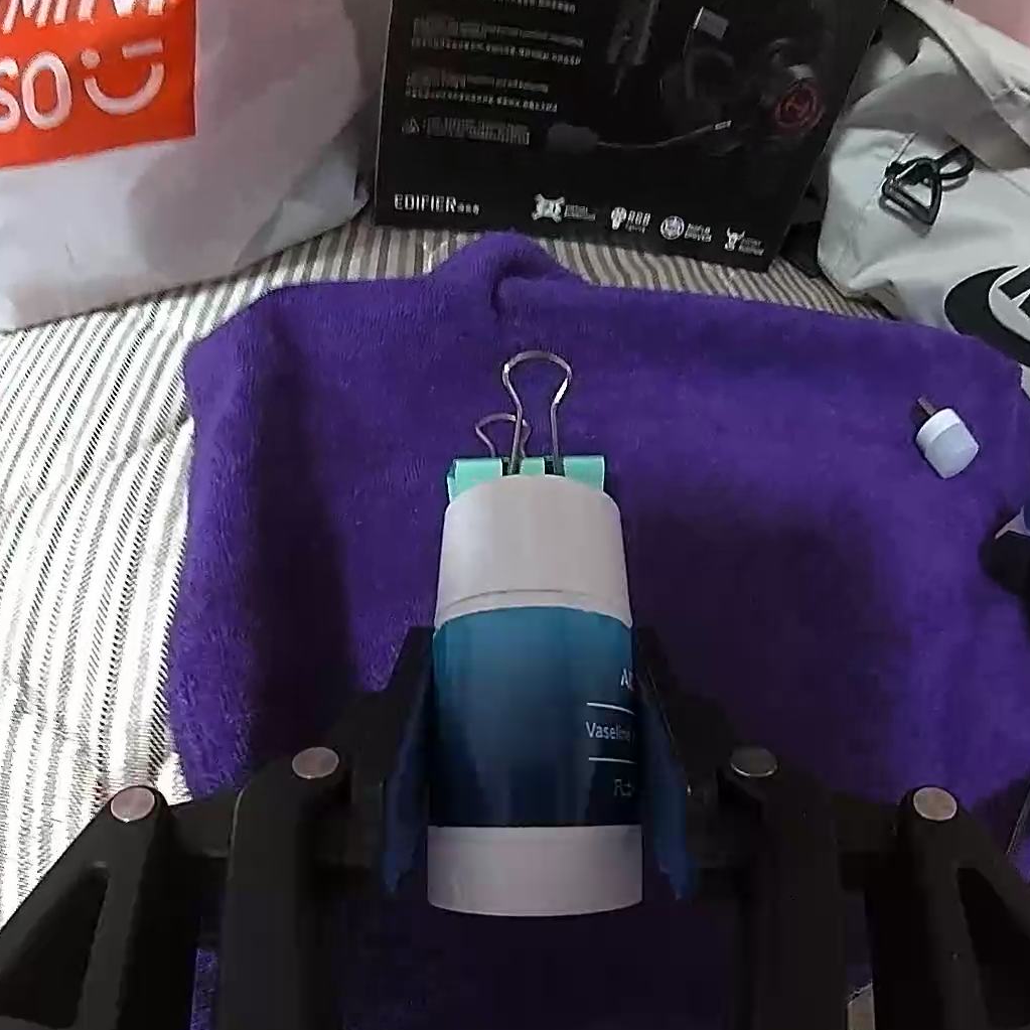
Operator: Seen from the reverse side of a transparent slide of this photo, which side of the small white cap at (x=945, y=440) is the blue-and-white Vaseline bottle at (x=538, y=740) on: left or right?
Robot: right
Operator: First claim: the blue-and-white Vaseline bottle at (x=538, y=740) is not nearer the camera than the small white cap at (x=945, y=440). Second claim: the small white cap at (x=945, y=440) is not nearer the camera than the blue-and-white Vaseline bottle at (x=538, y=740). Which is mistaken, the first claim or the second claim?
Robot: the first claim
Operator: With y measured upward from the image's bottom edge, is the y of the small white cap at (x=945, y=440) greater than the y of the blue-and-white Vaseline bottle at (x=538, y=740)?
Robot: yes
